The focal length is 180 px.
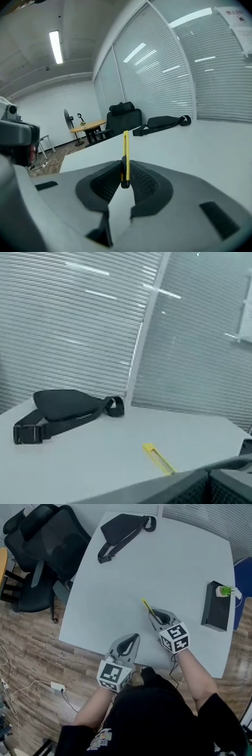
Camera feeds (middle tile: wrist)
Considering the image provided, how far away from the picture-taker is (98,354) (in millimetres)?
936

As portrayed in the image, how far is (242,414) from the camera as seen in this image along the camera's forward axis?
0.976 meters

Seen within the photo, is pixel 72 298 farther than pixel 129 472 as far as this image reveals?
Yes

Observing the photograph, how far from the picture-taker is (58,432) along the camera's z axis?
0.559 m

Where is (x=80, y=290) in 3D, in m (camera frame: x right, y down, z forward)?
(-0.234, -0.411, 0.890)

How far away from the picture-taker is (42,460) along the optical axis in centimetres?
41.9

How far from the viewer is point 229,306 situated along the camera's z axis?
0.881 m

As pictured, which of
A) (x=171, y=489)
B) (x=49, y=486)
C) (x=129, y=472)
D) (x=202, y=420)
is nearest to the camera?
(x=171, y=489)

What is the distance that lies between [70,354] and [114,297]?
345mm

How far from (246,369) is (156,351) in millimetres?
562

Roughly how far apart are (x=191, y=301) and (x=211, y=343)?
25.6 cm

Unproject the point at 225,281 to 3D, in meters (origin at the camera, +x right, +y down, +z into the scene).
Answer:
(0.518, -0.562, 0.861)

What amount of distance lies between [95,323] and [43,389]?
407mm

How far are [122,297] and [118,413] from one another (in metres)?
0.544

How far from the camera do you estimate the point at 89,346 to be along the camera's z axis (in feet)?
3.051

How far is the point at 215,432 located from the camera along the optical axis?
0.712 meters

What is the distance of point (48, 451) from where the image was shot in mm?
461

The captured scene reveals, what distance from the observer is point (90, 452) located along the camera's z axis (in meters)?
0.489

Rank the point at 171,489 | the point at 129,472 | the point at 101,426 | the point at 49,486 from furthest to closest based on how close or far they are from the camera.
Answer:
the point at 101,426, the point at 129,472, the point at 49,486, the point at 171,489

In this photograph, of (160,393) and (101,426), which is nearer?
(101,426)

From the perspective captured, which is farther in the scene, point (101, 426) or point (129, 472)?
point (101, 426)

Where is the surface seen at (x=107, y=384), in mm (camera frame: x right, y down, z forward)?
(-91, 30, 956)

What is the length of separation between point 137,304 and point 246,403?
872 millimetres
